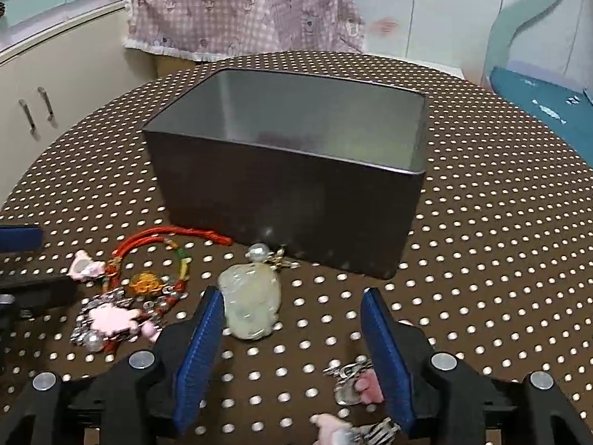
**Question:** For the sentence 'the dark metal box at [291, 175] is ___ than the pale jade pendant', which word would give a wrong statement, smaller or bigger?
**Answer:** smaller

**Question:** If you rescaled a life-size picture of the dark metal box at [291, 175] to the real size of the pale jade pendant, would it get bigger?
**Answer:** no

